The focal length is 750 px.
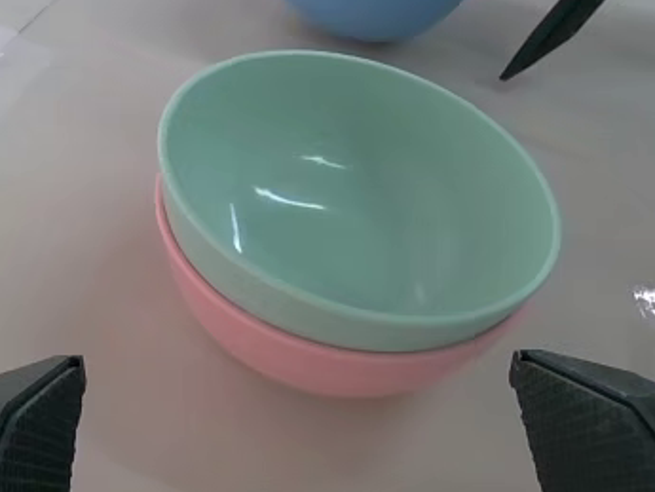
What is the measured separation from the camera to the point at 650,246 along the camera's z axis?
1.159 ft

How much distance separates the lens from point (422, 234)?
300 millimetres

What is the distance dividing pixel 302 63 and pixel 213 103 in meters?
0.04

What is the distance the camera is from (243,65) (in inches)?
10.85

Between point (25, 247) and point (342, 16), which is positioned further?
point (342, 16)

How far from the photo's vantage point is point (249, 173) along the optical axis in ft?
0.98

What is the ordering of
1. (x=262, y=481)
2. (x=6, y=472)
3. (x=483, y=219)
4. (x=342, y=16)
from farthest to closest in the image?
1. (x=342, y=16)
2. (x=483, y=219)
3. (x=262, y=481)
4. (x=6, y=472)

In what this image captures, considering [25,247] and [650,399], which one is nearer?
[650,399]

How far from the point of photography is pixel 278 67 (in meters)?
0.29

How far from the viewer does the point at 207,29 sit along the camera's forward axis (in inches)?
15.70

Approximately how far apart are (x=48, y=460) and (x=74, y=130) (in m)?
0.27

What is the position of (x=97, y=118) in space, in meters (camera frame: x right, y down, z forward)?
(-0.104, -0.058, 0.336)

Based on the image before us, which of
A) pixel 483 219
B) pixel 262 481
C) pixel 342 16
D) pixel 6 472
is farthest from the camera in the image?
pixel 342 16

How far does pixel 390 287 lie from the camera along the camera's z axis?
0.958 feet

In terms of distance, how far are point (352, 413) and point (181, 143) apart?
0.358ft

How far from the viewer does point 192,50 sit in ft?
1.26

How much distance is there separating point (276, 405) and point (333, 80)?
0.416ft

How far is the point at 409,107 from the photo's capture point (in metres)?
0.30

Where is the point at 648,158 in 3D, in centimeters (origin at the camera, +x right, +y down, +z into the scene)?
(15.9, -4.3, 40.0)

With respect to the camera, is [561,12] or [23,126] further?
[561,12]

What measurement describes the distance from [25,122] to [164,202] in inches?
5.62

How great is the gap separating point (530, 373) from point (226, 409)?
0.527ft

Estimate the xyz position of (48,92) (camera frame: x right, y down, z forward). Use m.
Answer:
(-0.130, -0.072, 0.342)
